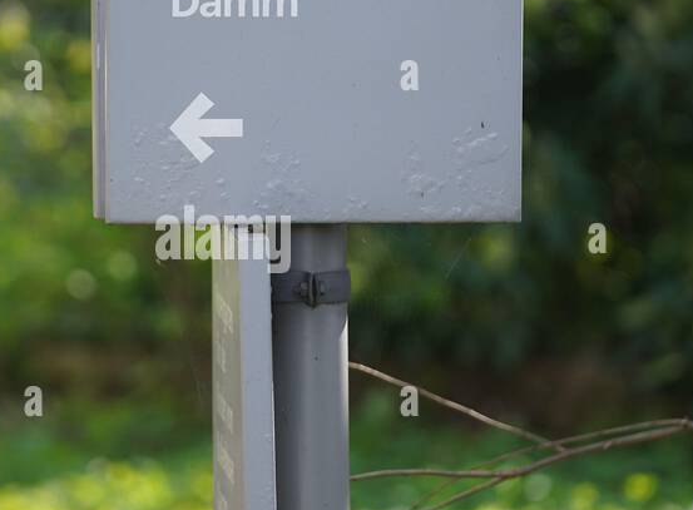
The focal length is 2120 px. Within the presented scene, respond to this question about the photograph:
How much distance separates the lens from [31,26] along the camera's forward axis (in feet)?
28.7

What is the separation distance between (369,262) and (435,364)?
2.64 ft

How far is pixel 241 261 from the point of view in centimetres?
317

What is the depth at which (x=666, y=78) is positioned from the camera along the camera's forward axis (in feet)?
24.1

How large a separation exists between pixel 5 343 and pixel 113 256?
572mm

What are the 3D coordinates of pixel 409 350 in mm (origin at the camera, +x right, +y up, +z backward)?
(235, -358, -7998)

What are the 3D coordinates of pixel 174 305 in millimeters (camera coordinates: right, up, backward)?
(-649, -190, -8005)

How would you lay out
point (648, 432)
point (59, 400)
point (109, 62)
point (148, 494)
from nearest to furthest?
point (109, 62) < point (648, 432) < point (148, 494) < point (59, 400)

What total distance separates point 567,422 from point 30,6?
2991mm

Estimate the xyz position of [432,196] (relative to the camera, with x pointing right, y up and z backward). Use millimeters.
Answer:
(128, 87, -3166)

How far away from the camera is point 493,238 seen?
7.38 meters

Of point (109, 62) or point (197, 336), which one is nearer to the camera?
point (109, 62)

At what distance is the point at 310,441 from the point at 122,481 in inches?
156

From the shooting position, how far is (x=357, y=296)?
7.33 meters

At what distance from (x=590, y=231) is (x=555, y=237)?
28cm

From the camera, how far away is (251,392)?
10.3 feet

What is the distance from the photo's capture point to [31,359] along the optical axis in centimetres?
853

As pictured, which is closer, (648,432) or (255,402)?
(255,402)

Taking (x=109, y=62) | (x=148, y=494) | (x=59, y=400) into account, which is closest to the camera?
(x=109, y=62)

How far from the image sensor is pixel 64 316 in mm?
8601

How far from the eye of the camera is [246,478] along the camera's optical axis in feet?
10.3

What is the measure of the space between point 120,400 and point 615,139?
2.27 metres

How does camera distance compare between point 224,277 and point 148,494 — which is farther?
point 148,494
